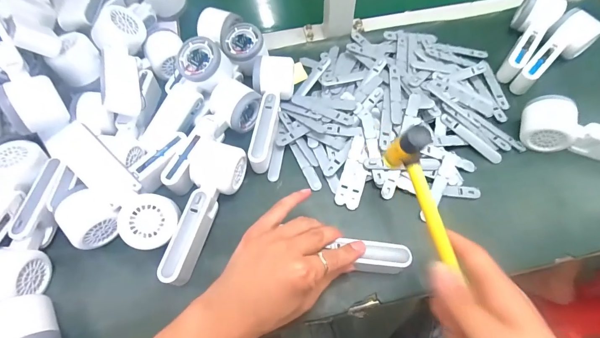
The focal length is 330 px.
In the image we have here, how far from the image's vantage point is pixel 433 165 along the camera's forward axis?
16.26 inches

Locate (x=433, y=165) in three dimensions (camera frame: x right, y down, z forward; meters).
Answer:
(0.169, -0.005, 0.413)

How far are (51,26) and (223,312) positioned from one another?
17.09 inches

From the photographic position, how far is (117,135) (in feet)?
1.354

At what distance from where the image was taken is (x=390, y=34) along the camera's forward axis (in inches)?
20.29

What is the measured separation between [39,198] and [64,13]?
0.260 m

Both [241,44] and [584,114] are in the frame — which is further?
[584,114]

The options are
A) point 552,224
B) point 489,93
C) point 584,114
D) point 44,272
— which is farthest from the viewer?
point 584,114

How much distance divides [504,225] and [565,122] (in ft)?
0.508

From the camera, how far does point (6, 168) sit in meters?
0.366

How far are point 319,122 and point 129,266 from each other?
307 millimetres

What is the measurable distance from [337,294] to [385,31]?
40.0 centimetres

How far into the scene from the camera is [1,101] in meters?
0.351

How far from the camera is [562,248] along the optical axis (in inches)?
15.11

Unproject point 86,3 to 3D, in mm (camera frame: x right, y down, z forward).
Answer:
(-300, -231, 459)

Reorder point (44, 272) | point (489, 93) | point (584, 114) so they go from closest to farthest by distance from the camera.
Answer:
point (44, 272) → point (489, 93) → point (584, 114)

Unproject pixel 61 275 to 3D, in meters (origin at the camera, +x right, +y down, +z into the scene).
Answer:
(-0.268, 0.120, 0.368)

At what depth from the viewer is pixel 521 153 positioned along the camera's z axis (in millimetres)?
440

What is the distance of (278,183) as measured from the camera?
424 millimetres

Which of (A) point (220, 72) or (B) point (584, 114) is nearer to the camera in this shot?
(A) point (220, 72)

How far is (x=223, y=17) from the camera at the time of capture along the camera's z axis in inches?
19.53

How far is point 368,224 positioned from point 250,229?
154 millimetres

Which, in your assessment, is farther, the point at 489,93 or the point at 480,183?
the point at 489,93
